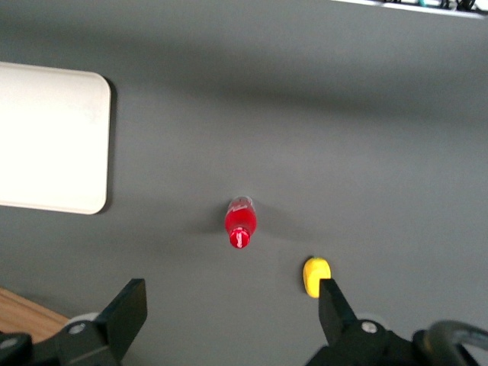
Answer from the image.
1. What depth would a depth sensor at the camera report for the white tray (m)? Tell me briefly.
0.550m.
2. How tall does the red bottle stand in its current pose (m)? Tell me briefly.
Its top is 0.183m up.
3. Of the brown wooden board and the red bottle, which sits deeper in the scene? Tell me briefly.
The more distant is the brown wooden board.
